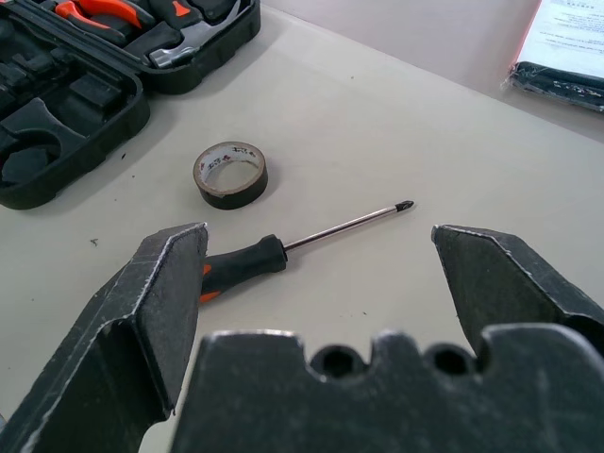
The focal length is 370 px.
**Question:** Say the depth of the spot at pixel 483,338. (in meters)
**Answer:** Around 0.055 meters.

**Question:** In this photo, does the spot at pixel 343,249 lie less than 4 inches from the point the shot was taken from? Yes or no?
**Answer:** No.

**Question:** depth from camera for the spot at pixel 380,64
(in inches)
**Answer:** Around 12.3 inches.

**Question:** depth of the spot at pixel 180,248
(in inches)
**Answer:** Around 3.2 inches.

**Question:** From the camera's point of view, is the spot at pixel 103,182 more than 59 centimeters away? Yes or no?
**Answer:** No.

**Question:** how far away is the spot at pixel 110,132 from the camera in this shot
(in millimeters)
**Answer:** Around 275 millimeters.

